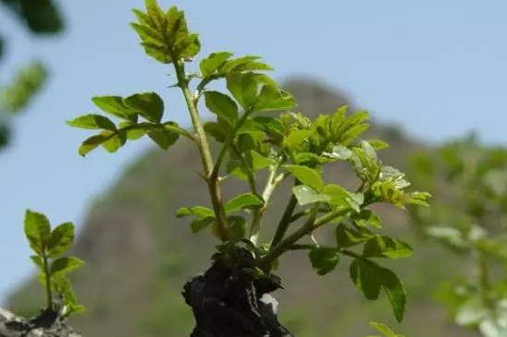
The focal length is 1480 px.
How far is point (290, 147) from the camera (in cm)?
67.6
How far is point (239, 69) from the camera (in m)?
0.682
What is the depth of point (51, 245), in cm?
72.9
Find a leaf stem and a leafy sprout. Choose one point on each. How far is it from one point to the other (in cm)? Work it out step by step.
Leaf stem: at (203, 150), depth ≈ 66.8 cm
Leafy sprout: at (53, 260), depth ≈ 74.0 cm
Gap in the image plane ≈ 9.5 cm
Depth gap = 74.0 - 66.8 = 7.2 cm
Straight-line distance = √(gap in the image plane² + depth gap²) = √(9.5² + 7.2²) = 11.9 cm
